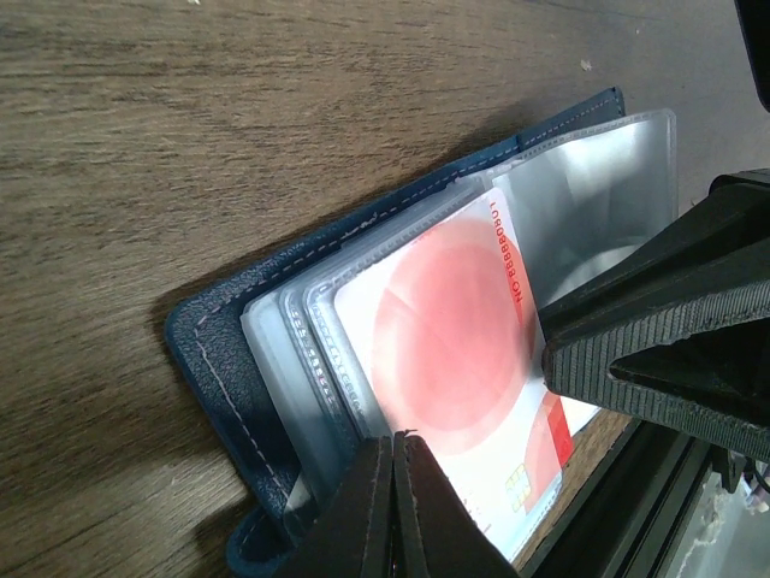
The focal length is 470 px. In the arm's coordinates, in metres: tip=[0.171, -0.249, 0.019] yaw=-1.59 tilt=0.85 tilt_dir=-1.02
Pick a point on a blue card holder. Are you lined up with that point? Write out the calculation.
Blue card holder: pixel (205, 336)
Going straight down, the gripper lands at: (352, 449)
Error right in the picture ≈ -0.035 m
Error up in the picture ≈ 0.028 m
Picture right, in the arm's axes = (cos(yaw), sin(yaw)) = (cos(-1.59), sin(-1.59)) = (-0.019, -1.000)
Picture up, in the arm's axes = (-sin(yaw), cos(yaw)) = (1.000, -0.019)
Move = error right × picture right + error up × picture up = -0.035 × (-0.019, -1.000) + 0.028 × (1.000, -0.019) = (0.029, 0.034) m
New position = tip + move = (0.171, -0.249) + (0.029, 0.034) = (0.200, -0.215) m
Length of the move = √(0.029² + 0.034²) = 0.045 m
Lined up (within 0.02 m)? 0.045 ≥ 0.02, so no
